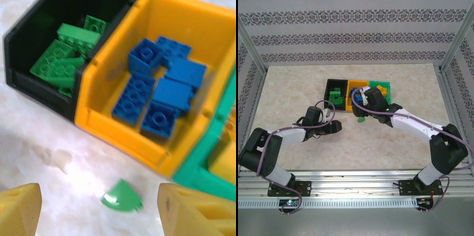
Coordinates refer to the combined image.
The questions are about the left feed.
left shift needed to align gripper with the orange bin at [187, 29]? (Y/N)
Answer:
N.
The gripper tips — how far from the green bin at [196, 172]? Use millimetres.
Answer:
Approximately 125 mm.
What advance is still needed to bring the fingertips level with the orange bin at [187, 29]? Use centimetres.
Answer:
Approximately 19.2 cm.
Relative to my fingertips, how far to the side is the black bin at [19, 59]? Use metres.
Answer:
Left by 0.105 m.
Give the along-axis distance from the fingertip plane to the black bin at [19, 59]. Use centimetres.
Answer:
Approximately 19.9 cm.
